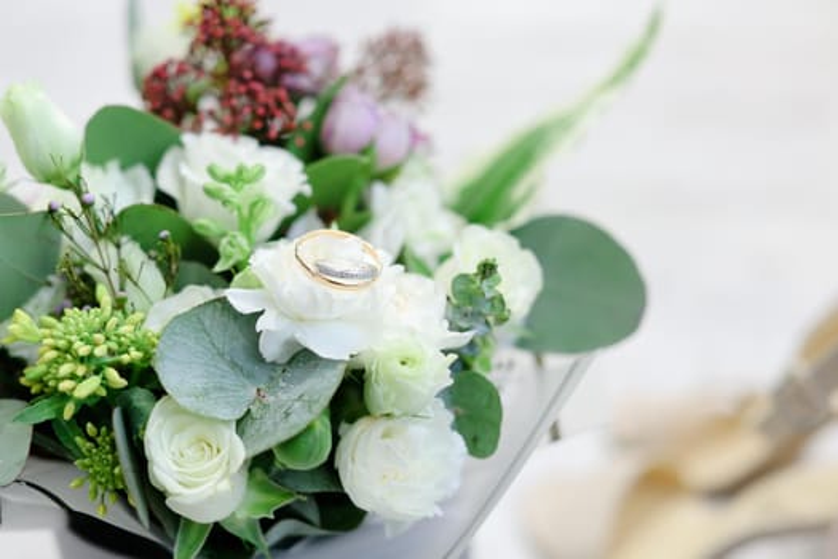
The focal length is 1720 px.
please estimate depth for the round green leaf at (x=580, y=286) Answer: 493 millimeters
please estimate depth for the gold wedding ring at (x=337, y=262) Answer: 387 millimeters
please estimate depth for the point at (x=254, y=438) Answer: 396 millimeters
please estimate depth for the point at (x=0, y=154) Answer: 434 millimeters
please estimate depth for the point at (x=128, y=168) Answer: 457 millimeters
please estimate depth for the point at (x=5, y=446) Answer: 398 millimeters
